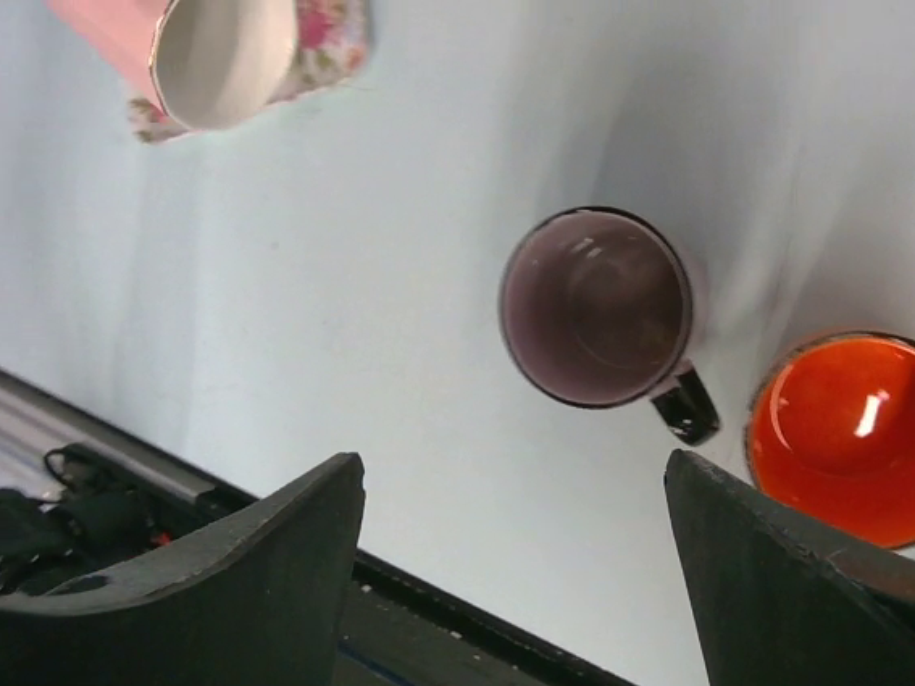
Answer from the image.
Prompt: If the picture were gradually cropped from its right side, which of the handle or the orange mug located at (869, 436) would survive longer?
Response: the handle

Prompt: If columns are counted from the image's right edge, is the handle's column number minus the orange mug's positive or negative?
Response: positive

